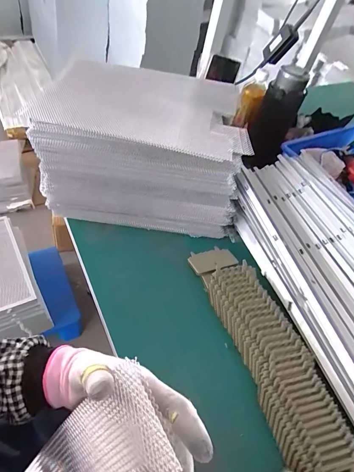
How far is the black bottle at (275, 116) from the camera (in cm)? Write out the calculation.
Edge pixels: (298, 66), (248, 168)
True size ≈ 25.7 cm
Size in pixels = √((298 − 248)² + (168 − 66)²) = 114 px
Focal length ≈ 320 px
Distance from the camera = focal length × true size / size in pixels = 320 × 25.7 / 114 = 72.1 cm
